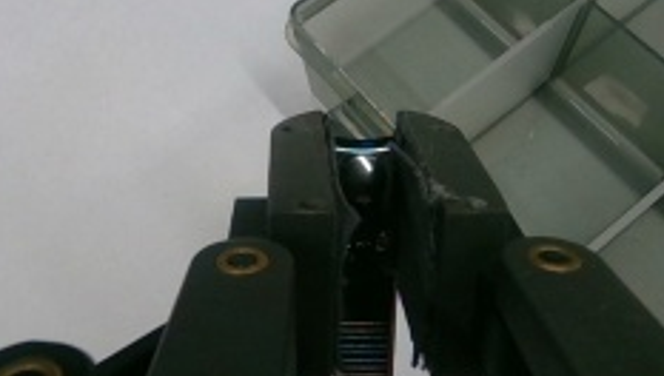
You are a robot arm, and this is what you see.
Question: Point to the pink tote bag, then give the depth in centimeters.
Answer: I can't spot any pink tote bag.

Question: Estimate the distance from the camera to the point at (460, 121). Round it. Tell me briefly.
Answer: Somewhere near 17 cm.

Question: Tell me the distance from the viewpoint to the point at (391, 95). Round it. Tell me briefly.
Answer: 20 cm from the camera.

Question: Depth comparison between the point at (571, 203) and the thin dark metal strip: which is farther? Answer in a sentence.
Answer: It would be the point at (571, 203).

